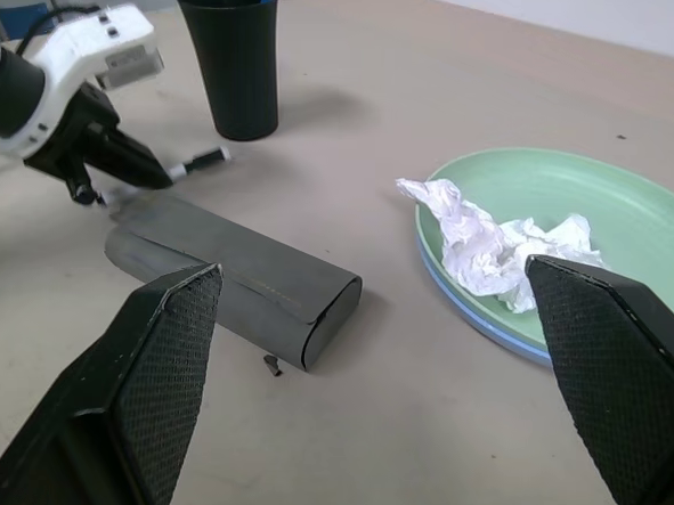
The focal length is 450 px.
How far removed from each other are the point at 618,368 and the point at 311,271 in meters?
0.188

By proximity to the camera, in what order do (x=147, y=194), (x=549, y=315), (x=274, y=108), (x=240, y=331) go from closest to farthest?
1. (x=549, y=315)
2. (x=240, y=331)
3. (x=147, y=194)
4. (x=274, y=108)

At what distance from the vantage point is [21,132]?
0.867 feet

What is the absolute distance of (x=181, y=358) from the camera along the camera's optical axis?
78mm

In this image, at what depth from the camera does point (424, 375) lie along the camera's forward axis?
23.5cm

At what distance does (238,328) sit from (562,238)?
0.199 meters

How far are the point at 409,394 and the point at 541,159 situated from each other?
0.218 m

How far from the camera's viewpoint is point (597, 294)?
0.247 feet

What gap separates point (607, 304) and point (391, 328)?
0.190 m

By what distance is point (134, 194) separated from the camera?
1.157ft

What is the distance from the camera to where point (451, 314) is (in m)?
0.265

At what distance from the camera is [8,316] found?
26.7 cm

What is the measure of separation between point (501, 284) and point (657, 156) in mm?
264

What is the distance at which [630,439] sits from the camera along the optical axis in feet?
0.220

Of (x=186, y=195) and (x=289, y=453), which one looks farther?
(x=186, y=195)

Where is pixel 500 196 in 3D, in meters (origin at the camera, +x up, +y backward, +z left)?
(0.041, -0.329, -0.119)

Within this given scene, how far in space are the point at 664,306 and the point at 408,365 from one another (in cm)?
17.7

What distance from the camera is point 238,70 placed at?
0.378 meters

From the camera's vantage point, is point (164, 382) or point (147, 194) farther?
point (147, 194)

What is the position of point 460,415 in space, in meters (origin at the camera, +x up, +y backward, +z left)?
(-0.079, -0.218, -0.059)

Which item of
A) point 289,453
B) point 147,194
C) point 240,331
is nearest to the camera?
point 289,453

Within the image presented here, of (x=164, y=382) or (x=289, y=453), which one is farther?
(x=289, y=453)

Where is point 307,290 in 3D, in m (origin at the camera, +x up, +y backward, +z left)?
(-0.020, -0.237, 0.016)
